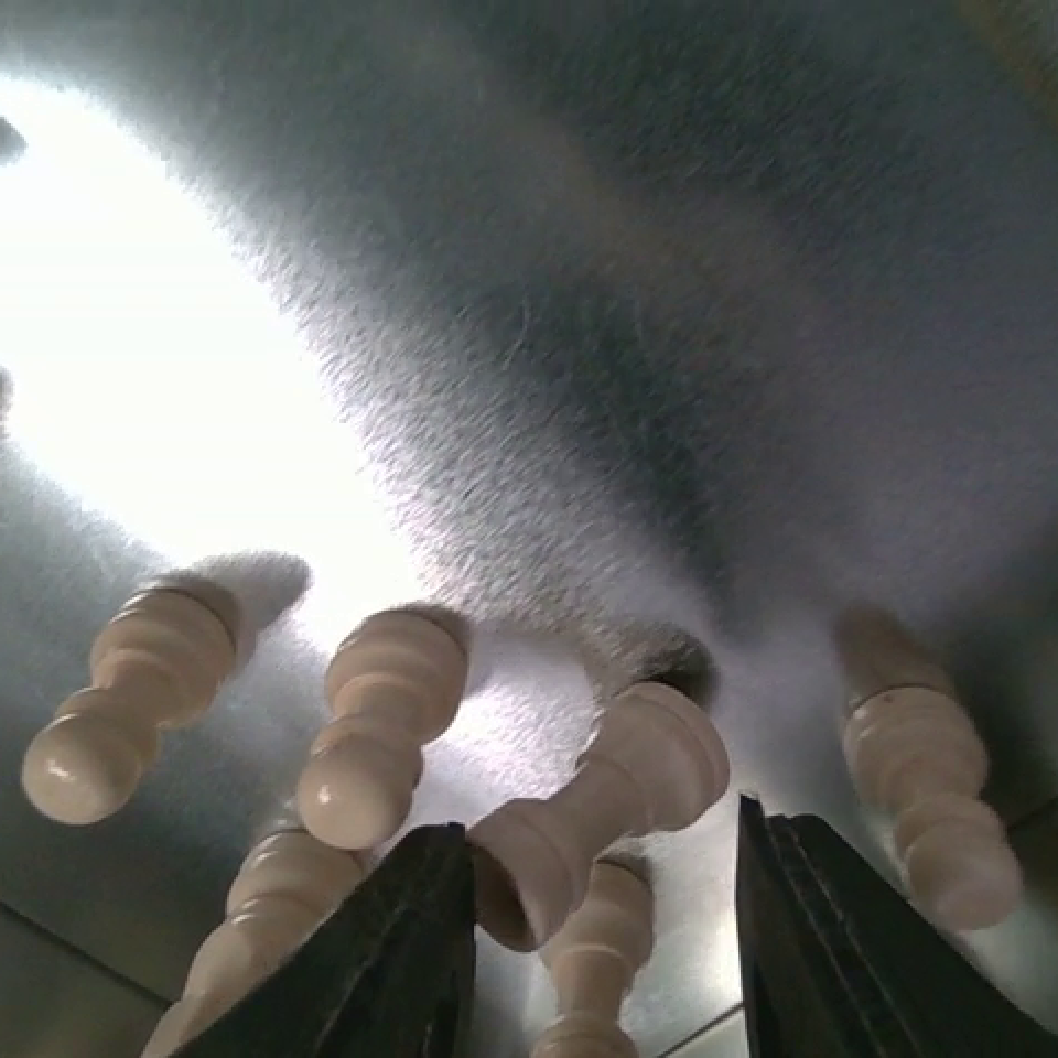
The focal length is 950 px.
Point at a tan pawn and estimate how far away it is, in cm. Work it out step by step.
Pixel: (164, 655)
Opposite edges: (38, 805), (208, 606)
Apparent size = sqrt((208 - 38)^2 + (805 - 606)^2) = 262 px
True size ≈ 2.8 cm
Depth = focal length * true size / apparent size = 950 * 2.8 / 262 = 10.2 cm
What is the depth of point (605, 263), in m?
0.10
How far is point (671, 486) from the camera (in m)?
0.11
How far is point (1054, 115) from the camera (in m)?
0.09
